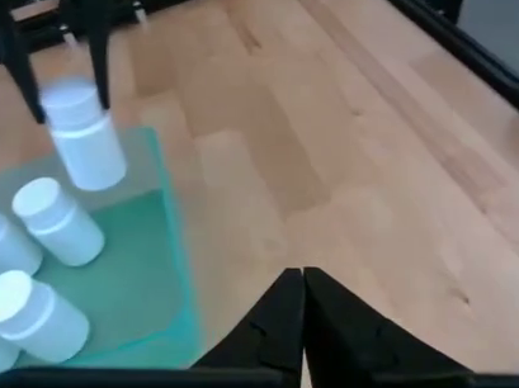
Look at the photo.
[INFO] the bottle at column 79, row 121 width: 0.040m
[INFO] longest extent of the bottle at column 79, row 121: 0.076m
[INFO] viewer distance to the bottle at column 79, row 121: 0.254m
